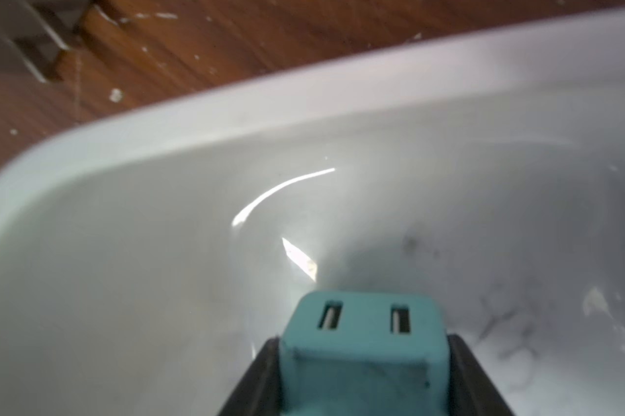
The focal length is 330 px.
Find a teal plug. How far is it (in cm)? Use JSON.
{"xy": [361, 344], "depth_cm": 7.2}
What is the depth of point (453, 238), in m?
0.102
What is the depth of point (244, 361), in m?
0.109
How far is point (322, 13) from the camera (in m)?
0.094
